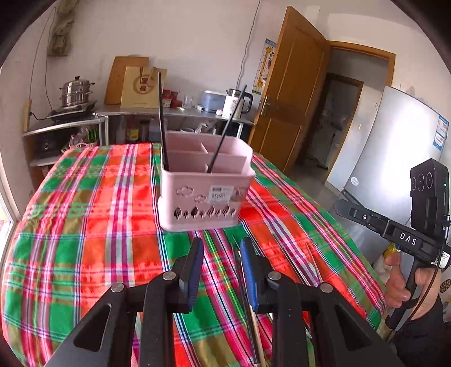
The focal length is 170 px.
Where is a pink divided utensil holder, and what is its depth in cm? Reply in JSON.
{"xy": [202, 180], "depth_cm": 24.3}
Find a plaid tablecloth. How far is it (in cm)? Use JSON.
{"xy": [85, 226], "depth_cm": 22.2}
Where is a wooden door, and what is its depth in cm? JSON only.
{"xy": [292, 93], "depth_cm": 129.2}
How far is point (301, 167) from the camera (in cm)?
305.9
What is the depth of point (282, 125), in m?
1.48
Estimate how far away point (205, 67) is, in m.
1.24
